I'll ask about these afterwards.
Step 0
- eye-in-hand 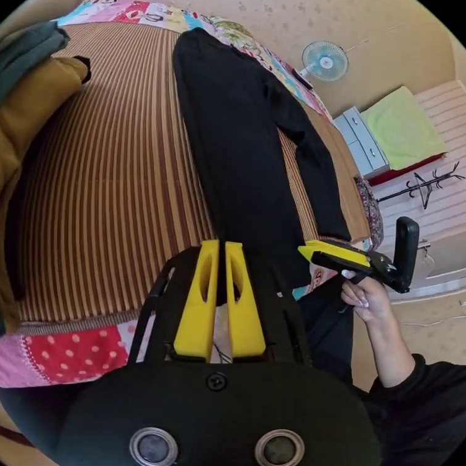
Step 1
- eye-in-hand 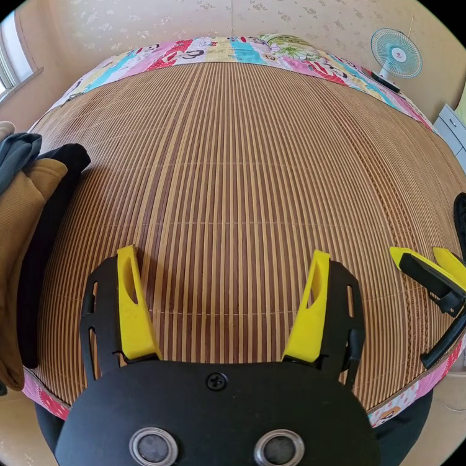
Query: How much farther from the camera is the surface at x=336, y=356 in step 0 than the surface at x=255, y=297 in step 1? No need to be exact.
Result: 8 inches
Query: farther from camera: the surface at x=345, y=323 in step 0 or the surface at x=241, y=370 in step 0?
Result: the surface at x=345, y=323 in step 0
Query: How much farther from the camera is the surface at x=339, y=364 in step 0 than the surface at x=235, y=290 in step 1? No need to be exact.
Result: 8 inches
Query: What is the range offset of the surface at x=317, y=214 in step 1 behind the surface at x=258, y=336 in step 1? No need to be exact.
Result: roughly 2 inches
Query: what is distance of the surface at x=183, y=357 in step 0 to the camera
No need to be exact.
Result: roughly 2 inches
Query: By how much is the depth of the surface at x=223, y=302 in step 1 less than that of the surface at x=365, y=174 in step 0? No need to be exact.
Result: 63 inches
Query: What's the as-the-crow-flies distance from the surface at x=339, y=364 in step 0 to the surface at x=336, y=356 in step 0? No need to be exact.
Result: roughly 1 inch
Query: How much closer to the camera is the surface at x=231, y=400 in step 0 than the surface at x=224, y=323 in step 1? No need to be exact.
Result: 3 inches
